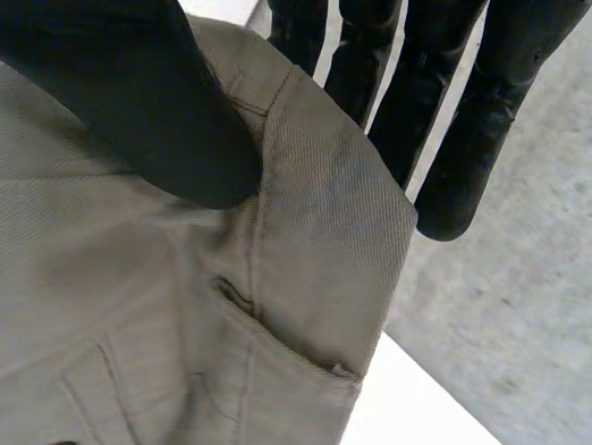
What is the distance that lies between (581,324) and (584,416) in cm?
12.3

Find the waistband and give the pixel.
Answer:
(320, 174)

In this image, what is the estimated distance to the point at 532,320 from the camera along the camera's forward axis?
2.048 ft

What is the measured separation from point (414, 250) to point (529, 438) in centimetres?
31.4

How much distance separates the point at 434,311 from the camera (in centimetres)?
70.1

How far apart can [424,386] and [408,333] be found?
0.302 ft

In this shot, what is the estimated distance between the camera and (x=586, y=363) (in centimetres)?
58.7

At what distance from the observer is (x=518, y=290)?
63.6 cm

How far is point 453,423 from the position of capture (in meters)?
0.608

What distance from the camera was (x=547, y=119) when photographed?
0.621 meters

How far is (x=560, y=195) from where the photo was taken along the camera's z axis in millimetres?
609

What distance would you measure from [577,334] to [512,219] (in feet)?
0.582

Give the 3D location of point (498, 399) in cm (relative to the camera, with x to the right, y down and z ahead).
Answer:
(29.8, 26.0, 64.6)

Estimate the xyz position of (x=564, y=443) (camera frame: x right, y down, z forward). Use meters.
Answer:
(0.369, 0.303, 0.598)

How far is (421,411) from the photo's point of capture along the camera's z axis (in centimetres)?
58.9
